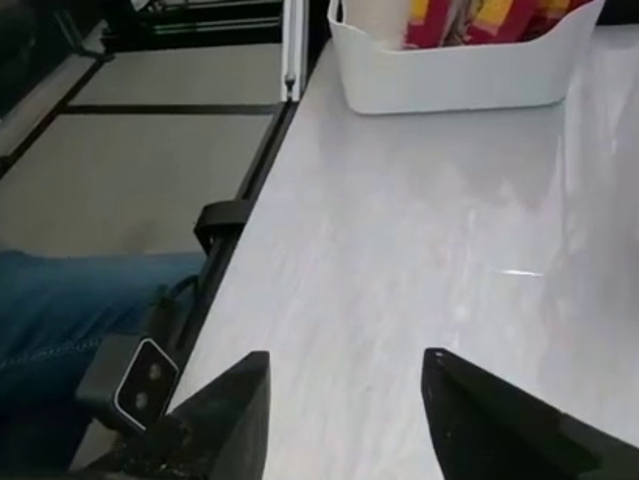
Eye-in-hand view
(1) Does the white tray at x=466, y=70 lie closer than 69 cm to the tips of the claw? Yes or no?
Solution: yes
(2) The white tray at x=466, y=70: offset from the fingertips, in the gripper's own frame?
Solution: right 11.6 cm, up 7.3 cm and forward 31.4 cm
